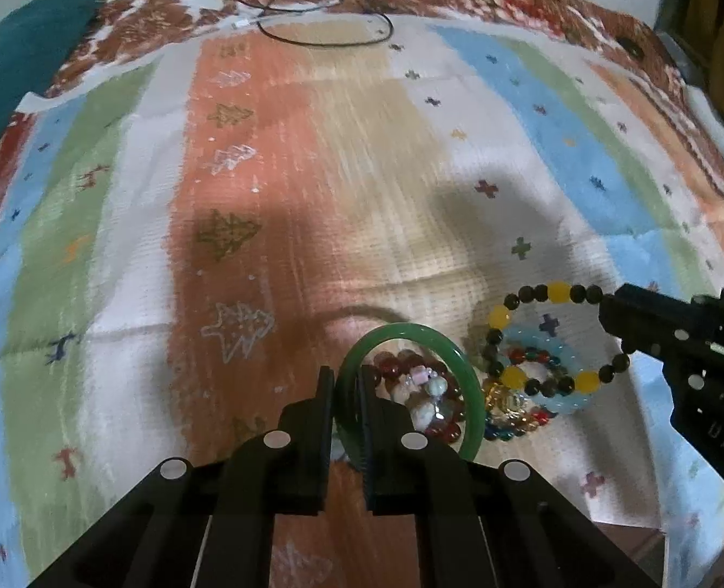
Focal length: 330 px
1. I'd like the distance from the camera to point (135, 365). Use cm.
Point (135, 365) sits about 15.7 cm away.
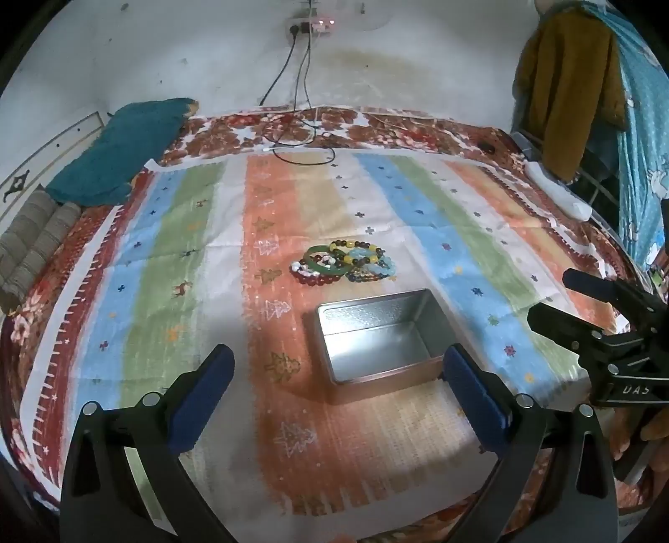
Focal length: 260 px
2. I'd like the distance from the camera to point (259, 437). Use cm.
Point (259, 437) sits about 21.2 cm away.
